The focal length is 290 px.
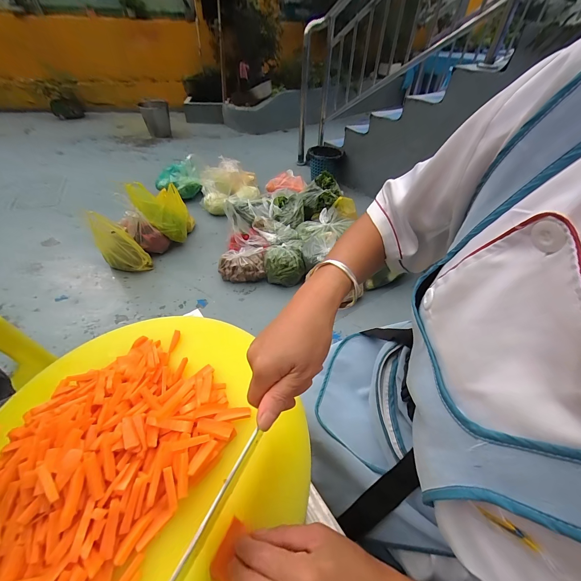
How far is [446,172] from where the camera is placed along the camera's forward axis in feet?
0.883

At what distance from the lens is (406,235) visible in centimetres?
33.6

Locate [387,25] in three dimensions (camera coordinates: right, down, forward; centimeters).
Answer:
(58.5, -159.1, 171.6)

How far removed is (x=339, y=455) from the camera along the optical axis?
16.09 inches

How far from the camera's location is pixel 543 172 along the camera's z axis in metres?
0.195

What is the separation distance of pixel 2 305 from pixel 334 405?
5.020ft

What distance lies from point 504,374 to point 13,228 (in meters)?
2.291

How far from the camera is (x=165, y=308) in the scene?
4.597ft

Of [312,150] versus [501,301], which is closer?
[501,301]

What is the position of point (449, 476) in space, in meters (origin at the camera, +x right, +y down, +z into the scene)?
(0.116, 0.136, 0.209)

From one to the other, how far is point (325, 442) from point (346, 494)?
67mm

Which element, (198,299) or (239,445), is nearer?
(239,445)

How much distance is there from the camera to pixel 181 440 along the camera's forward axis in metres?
0.308

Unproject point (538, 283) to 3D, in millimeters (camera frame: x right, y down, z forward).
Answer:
(159, -4, 183)

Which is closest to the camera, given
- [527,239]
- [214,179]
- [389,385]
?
[527,239]

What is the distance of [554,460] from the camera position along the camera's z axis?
164 mm

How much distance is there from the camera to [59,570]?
24.2 cm

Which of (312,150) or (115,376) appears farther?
(312,150)

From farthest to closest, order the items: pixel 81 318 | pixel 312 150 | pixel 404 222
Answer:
pixel 312 150, pixel 81 318, pixel 404 222

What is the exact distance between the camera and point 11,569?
24.6cm

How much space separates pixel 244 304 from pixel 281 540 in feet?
4.079

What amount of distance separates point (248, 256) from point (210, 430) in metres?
1.255

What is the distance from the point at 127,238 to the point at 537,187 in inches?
64.32
